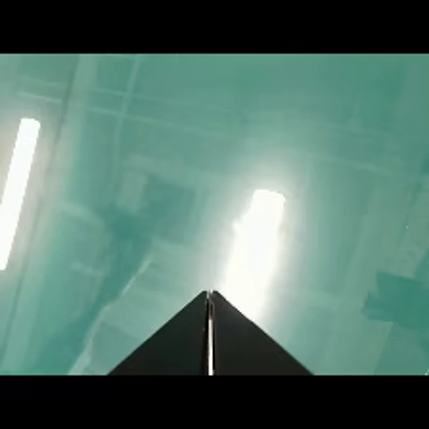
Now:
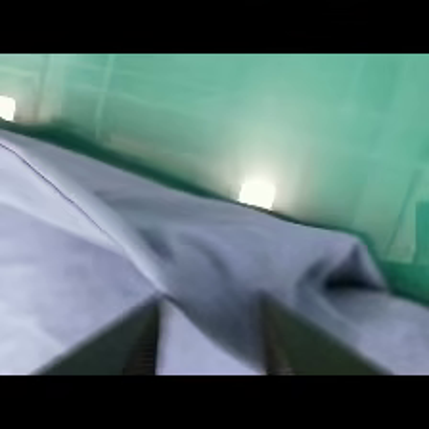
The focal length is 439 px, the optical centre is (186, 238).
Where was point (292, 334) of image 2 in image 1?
on the gripper
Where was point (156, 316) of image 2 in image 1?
on the gripper
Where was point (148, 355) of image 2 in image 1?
on the gripper
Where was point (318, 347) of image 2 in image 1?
on the gripper
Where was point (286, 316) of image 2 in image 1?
on the gripper
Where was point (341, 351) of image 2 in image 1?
on the gripper
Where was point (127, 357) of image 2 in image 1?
on the gripper
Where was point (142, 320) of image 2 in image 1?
on the gripper
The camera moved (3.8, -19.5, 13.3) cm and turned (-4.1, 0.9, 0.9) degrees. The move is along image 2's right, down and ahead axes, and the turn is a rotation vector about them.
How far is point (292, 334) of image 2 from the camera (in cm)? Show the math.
Match in image 1: it moves with the camera, so can't triangulate
Estimated depth ≈ 13.3 cm
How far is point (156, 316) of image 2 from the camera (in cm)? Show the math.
Match in image 1: it moves with the camera, so can't triangulate
Estimated depth ≈ 14.2 cm
